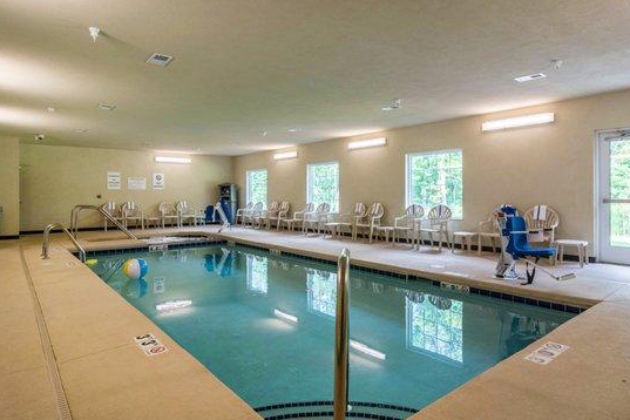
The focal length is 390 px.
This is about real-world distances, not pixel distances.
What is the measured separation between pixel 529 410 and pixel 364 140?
7853 mm

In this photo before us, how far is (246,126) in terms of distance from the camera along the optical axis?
8.24 m

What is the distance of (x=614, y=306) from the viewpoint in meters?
3.35

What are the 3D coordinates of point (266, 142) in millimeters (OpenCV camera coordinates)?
(-1308, -1849, 10753)

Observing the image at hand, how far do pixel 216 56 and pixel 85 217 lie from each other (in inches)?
376

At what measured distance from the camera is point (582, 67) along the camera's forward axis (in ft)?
14.3

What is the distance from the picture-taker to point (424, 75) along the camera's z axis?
4.72m

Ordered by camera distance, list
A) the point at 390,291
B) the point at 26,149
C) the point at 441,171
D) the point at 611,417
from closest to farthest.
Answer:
1. the point at 611,417
2. the point at 390,291
3. the point at 441,171
4. the point at 26,149

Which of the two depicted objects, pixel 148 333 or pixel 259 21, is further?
pixel 259 21

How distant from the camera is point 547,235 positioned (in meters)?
5.93

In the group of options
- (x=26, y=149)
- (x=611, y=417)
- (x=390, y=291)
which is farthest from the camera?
(x=26, y=149)

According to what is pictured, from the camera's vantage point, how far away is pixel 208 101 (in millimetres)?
6112

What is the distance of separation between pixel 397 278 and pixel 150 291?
333 cm

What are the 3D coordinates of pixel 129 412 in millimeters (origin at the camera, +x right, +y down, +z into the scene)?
(-829, 908, 1772)

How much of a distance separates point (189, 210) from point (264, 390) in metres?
11.4

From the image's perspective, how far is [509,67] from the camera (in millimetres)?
4379

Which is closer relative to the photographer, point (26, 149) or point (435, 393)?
point (435, 393)

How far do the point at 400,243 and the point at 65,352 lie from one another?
6669 mm

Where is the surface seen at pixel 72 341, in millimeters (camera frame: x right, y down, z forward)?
(-1622, 884, 2661)

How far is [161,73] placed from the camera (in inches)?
185

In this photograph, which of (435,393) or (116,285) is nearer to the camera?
(435,393)

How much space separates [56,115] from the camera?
23.4ft

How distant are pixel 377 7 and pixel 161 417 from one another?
3052 mm
